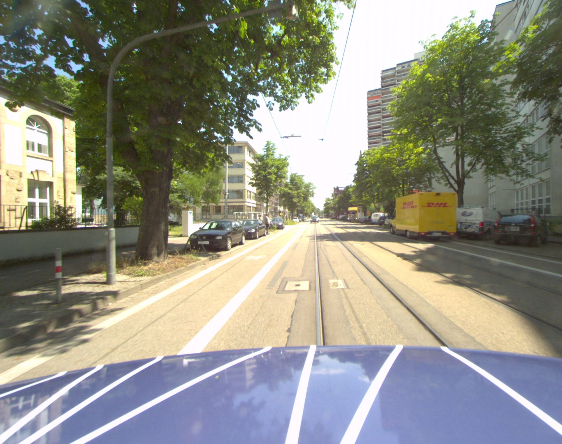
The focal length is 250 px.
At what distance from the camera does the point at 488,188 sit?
3226 centimetres

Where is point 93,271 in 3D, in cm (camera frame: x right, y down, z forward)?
(-503, 134, 776)

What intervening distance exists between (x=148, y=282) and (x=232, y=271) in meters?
2.37

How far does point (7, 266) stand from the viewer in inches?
332

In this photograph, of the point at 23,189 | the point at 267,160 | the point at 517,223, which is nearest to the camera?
the point at 517,223

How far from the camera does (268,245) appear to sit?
15088mm

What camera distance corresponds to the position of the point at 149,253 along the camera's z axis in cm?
790

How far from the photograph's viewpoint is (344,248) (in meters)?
12.8

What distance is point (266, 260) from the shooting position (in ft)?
32.8

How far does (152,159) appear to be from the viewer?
781 centimetres

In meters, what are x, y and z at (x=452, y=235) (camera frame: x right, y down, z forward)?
(9.70, 0.76, 13.19)

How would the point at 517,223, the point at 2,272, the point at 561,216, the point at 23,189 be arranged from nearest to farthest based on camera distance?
the point at 2,272, the point at 517,223, the point at 23,189, the point at 561,216

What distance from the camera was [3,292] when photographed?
20.5 ft

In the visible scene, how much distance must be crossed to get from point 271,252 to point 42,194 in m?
14.0

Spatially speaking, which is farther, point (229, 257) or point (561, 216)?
point (561, 216)

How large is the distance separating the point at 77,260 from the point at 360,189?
134 ft

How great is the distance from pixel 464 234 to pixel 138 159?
16412mm

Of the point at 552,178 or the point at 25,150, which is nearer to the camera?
the point at 25,150

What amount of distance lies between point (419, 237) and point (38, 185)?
22.5 m

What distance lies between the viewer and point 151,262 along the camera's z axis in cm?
786

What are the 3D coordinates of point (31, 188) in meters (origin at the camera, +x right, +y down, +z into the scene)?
(-13.46, -1.84, 15.98)

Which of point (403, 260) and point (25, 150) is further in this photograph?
point (25, 150)

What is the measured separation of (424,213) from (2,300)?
1563 centimetres
